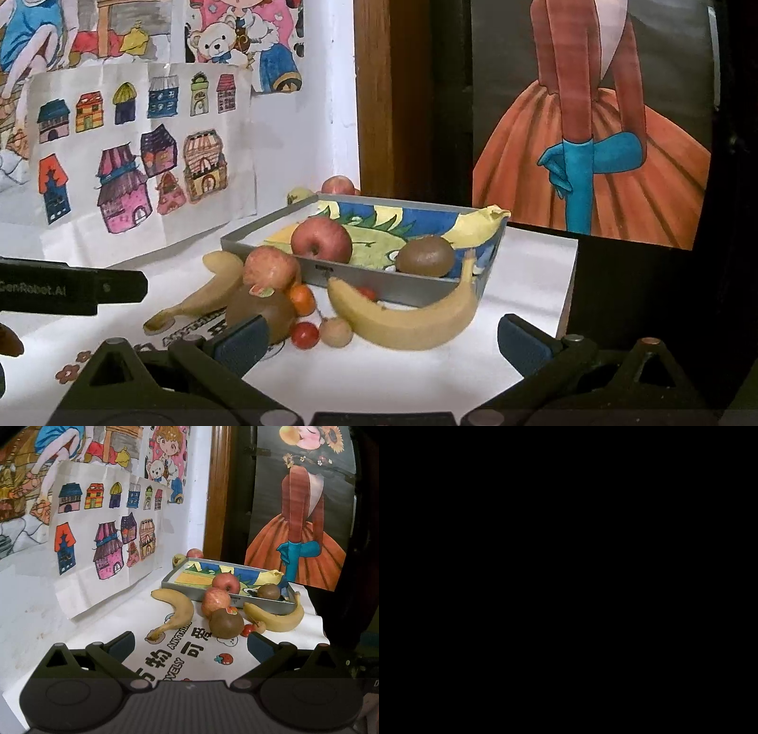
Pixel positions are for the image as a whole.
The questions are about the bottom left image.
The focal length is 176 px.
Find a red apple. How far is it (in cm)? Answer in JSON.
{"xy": [226, 582], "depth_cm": 40.4}
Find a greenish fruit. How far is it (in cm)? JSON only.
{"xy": [178, 560], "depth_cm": 61.9}
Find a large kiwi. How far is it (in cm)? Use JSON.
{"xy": [226, 624], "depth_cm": 29.6}
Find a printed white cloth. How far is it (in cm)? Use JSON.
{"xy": [201, 654], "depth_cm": 27.7}
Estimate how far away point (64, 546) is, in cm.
22.1
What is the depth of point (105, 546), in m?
0.308
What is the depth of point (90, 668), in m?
0.078
